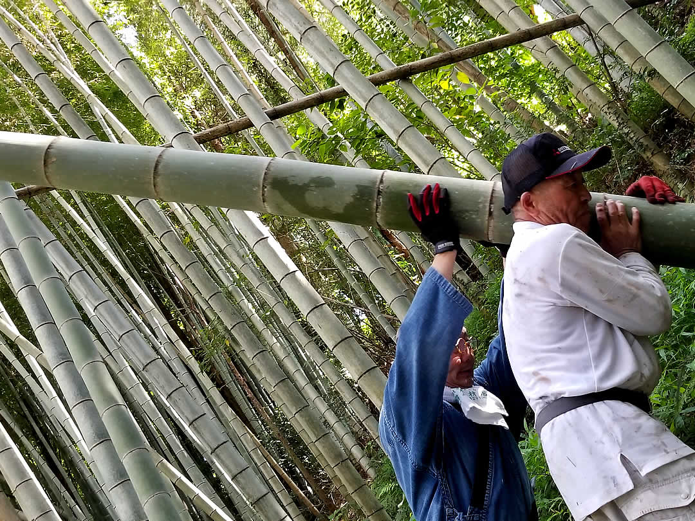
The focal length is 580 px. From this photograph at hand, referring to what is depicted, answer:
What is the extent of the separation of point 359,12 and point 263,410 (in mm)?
5192

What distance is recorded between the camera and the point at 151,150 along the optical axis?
1263 mm

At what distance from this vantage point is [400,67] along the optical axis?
3.05 m

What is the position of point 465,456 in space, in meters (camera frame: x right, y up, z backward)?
(0.28, -0.47, -1.39)

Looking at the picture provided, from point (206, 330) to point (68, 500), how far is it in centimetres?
230

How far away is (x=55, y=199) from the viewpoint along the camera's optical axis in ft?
22.3

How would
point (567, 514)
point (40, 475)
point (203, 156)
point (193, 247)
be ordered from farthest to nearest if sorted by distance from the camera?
1. point (193, 247)
2. point (40, 475)
3. point (567, 514)
4. point (203, 156)

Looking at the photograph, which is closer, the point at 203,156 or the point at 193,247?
the point at 203,156

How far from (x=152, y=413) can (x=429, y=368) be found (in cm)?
397

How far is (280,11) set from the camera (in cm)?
279

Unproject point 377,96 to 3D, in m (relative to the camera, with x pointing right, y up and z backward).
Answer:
(0.13, 0.70, -2.47)

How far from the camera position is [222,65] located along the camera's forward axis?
11.8ft

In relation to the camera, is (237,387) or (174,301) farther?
(174,301)

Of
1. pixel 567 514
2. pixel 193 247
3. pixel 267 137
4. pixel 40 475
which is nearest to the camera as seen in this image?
pixel 567 514

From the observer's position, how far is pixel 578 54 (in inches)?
257

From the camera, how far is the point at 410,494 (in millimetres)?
1401

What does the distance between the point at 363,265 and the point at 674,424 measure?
1.54 meters

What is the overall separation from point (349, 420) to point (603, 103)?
15.4 ft

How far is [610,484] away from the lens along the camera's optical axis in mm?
1069

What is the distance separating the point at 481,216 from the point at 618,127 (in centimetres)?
372

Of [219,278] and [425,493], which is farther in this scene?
[219,278]

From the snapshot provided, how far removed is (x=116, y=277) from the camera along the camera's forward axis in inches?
320

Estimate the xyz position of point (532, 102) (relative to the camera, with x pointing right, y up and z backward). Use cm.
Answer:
(258, 220, -812)
